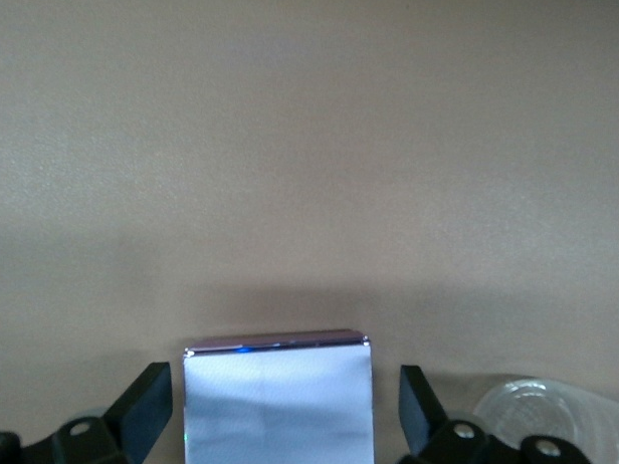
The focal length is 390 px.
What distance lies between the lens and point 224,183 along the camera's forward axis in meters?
0.169

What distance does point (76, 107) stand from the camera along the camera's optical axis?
0.164 m

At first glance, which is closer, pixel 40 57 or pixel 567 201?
pixel 40 57

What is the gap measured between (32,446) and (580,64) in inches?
10.41

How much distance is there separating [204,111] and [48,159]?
6.7cm

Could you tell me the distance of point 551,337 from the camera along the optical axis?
0.597 feet

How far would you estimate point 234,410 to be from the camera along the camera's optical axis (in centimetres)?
14.9

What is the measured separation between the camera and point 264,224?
6.70 inches

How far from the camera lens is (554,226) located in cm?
18.4

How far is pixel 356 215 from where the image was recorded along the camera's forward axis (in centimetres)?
17.4

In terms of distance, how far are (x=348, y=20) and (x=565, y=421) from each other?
21.4 centimetres

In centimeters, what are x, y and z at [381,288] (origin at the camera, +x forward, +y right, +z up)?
(17.5, 3.2, -2.6)

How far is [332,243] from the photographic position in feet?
0.567

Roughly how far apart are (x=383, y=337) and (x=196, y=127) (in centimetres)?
12.4

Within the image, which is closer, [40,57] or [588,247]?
[40,57]

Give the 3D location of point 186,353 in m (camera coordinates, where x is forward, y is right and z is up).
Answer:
(0.151, -0.048, -0.047)
